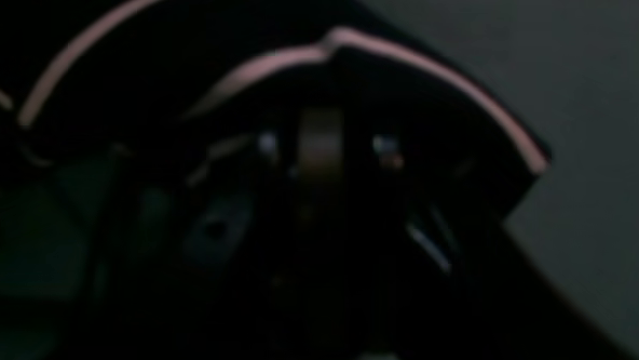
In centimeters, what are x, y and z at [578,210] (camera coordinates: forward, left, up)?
(24.8, -11.1, -1.3)

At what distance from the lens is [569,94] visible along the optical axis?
26.0 centimetres

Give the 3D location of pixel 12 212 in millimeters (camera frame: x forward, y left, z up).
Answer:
(233, 118, -12)

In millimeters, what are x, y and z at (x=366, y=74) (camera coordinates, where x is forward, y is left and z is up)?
(108, -9, 20)

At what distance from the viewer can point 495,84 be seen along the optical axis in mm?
260

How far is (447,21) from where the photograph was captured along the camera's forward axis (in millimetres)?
266

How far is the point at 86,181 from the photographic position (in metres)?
0.238

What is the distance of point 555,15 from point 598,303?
13.1 cm

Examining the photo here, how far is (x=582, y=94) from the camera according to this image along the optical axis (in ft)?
0.855

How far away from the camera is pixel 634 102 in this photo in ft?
0.857

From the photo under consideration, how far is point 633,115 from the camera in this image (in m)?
0.260

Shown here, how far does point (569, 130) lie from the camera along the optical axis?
0.842 feet

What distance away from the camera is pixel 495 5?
0.882 feet
